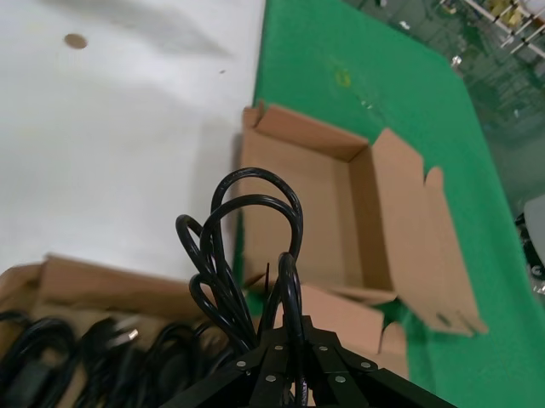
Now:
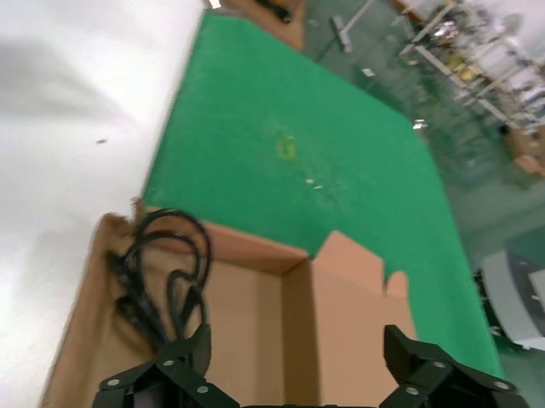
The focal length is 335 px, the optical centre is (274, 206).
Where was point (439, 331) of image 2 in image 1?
[470, 215]
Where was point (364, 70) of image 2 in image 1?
[401, 22]
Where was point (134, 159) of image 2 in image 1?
[244, 83]
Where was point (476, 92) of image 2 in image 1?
[525, 37]
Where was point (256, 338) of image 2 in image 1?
[336, 197]
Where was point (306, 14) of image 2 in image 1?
out of view
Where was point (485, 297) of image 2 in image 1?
[528, 239]
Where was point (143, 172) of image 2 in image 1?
[250, 92]
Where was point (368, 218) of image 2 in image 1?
[410, 132]
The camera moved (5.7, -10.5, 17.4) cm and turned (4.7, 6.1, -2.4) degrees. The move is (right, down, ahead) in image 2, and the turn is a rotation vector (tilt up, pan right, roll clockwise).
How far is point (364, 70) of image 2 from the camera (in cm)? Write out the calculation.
Same point in image 1: (401, 22)
Lens distortion: small
Corrected for the turn = (401, 22) rotated by (-4.7, -6.1, 2.4) degrees = (364, 66)
Parallax in y = 66 - 70 = -4 px, too small to triangulate
Estimated depth: about 307.1 cm
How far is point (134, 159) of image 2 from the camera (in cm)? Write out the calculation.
Same point in image 1: (244, 83)
Lens distortion: small
Corrected for the turn = (244, 83) rotated by (-4.7, -6.1, 2.4) degrees = (213, 110)
Parallax in x = 213 - 134 = 79 px
Pixels from centre = 213 - 274 = -61 px
Depth = (focal length * move right - pixels from centre * move ahead) / parallax = (335 * 5.7 - (-61) * 17.4) / 79 = (1909.5 - (-1061.4)) / 79 = 2970.9 / 79 = 37.6 cm
